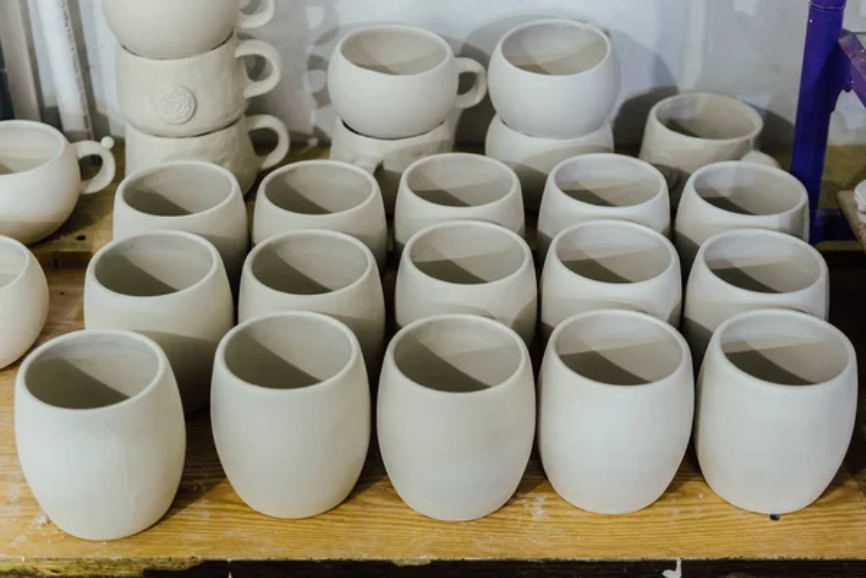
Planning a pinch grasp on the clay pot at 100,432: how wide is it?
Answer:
9.5 cm.
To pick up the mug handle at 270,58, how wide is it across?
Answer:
3.2 cm.
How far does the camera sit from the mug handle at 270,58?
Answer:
131.8 cm.
